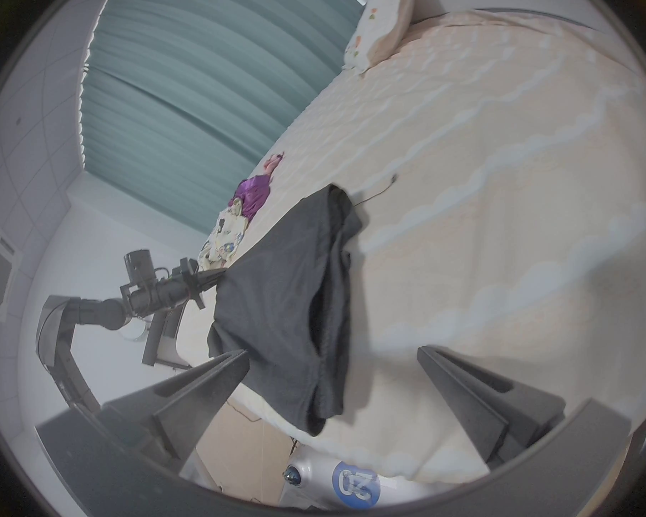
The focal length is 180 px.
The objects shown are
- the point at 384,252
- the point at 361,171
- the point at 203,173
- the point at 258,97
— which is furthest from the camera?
the point at 203,173

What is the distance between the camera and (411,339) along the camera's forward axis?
0.305ft

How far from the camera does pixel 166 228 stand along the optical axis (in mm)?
2271

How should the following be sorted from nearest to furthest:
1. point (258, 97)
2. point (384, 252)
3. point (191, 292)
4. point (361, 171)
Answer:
point (384, 252) → point (361, 171) → point (191, 292) → point (258, 97)

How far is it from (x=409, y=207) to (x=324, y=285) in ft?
0.30

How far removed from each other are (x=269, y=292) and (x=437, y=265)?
15.7 centimetres

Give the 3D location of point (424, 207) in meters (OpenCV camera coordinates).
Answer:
(0.074, -0.037, 0.122)

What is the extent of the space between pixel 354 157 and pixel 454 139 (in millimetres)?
139

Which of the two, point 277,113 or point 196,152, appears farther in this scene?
point 196,152

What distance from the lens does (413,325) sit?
9.5cm

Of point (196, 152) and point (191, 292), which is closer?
point (191, 292)

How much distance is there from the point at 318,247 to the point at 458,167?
0.13 m

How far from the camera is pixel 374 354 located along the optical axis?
10.6 cm

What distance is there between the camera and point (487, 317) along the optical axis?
2.66 inches

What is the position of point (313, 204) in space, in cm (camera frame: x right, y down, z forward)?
(-1.0, -5.6, 18.8)

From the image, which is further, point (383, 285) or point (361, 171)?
point (361, 171)

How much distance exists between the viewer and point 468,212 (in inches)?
3.69

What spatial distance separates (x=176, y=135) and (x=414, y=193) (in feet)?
7.52

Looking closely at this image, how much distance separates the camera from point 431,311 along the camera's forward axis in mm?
91

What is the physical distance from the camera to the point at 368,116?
0.26 meters

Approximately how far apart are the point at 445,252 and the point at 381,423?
107 millimetres

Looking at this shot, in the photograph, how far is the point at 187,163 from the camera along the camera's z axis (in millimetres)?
1644

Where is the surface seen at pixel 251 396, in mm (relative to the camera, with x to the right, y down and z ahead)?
(-91, 172, 190)
